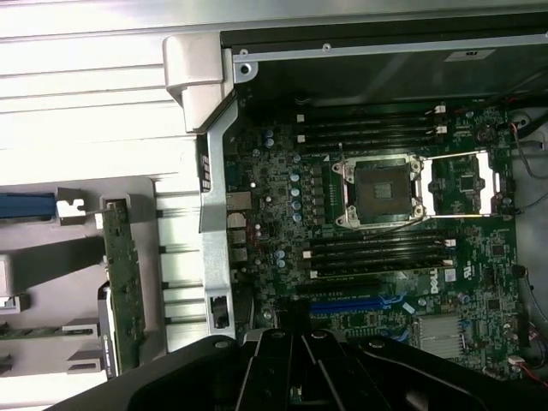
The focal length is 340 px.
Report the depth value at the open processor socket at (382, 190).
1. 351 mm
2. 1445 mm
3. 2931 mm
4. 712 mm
1

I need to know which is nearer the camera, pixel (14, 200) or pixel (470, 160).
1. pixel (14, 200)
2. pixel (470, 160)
1

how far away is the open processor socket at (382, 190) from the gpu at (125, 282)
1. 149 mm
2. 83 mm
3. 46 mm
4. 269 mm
4

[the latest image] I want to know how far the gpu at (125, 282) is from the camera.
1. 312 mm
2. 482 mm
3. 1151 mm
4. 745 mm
1

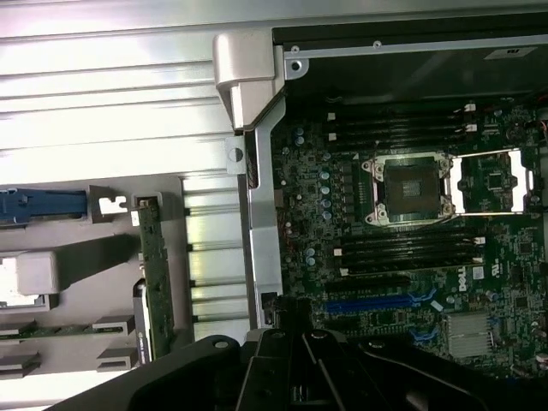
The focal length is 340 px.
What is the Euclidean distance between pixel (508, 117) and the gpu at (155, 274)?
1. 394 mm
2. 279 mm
1

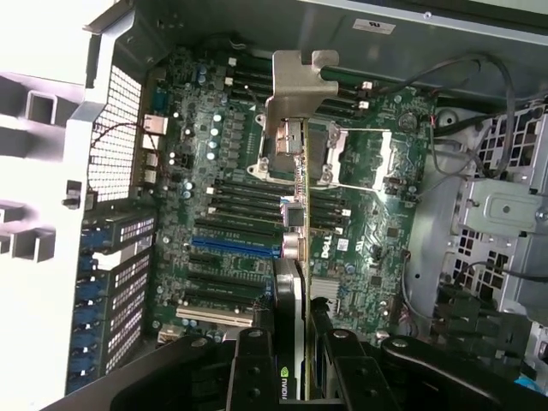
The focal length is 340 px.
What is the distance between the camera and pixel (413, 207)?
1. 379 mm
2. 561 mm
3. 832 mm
1

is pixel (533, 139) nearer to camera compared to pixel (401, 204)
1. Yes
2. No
1

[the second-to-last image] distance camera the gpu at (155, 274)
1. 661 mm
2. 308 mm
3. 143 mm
2

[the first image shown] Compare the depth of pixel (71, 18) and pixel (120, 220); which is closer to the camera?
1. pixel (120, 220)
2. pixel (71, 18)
1

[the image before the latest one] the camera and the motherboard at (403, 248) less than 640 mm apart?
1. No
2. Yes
2

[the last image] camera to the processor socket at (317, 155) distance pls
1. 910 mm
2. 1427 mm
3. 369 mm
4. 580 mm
3

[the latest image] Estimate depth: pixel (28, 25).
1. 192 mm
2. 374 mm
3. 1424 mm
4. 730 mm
2

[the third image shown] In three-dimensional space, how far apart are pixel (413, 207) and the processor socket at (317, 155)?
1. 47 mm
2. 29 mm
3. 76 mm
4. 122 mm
4

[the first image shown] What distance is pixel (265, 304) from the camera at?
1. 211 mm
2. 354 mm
2

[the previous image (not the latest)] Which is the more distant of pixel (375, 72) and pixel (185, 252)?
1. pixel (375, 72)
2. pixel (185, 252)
2

